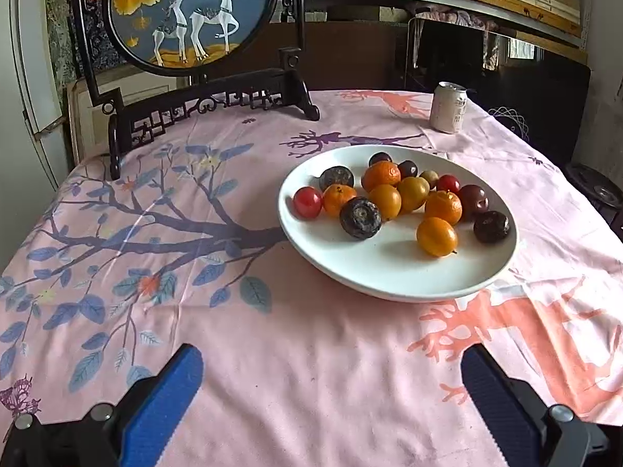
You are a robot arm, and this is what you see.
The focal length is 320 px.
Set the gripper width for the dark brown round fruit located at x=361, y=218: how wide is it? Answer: 4.0 centimeters.
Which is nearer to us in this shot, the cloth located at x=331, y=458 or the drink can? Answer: The cloth.
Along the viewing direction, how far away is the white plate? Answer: 29.4 centimeters.
